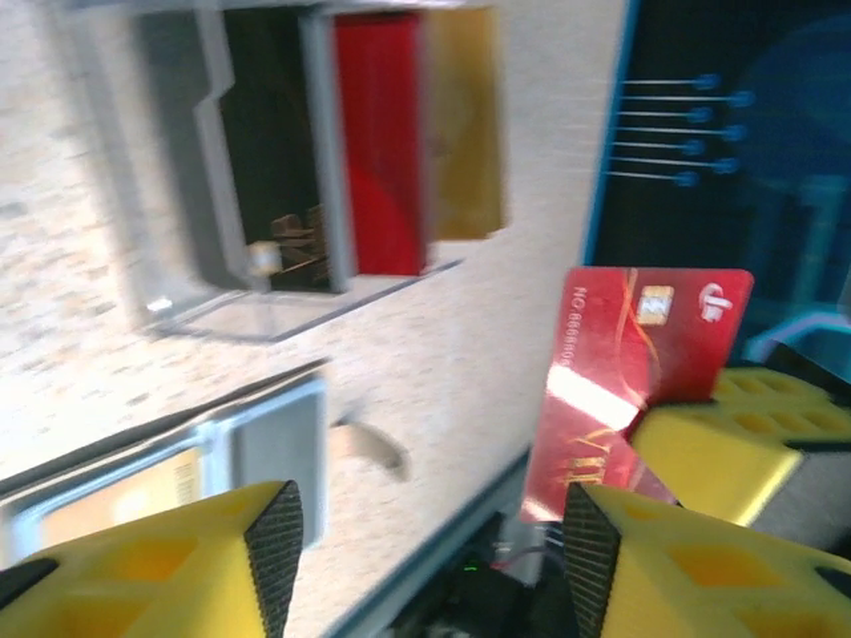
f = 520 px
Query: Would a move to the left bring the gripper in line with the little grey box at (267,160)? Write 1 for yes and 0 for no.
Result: 1
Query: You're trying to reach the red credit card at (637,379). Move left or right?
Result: right
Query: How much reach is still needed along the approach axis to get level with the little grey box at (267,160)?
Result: around 0.098 m
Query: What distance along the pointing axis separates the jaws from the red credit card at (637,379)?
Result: around 0.056 m
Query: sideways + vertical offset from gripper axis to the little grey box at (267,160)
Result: 0.052 m to the left; 0.044 m up
